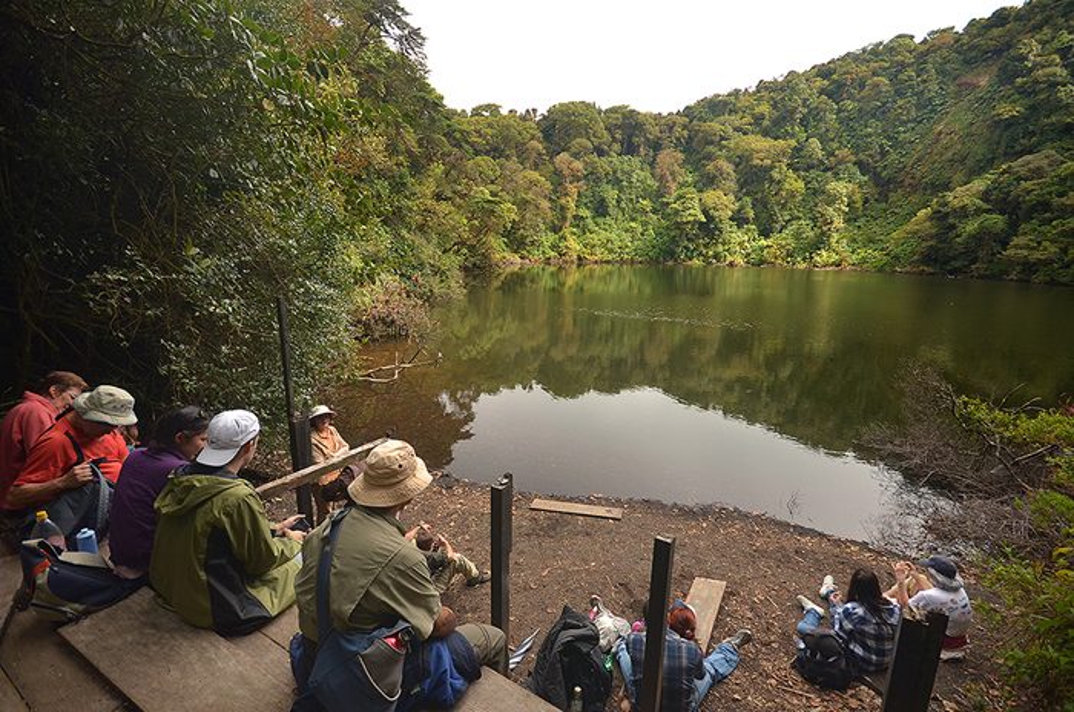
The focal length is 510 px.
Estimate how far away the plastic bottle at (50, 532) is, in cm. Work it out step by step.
Edge pixels: (36, 511), (65, 550)
Real size ≈ 24.8 cm
Size in pixels = √((65 - 36)² + (550 - 511)²) = 49 px
Distance from the camera = focal length × real size / size in pixels = 510 × 24.8 / 49 = 258.1 cm
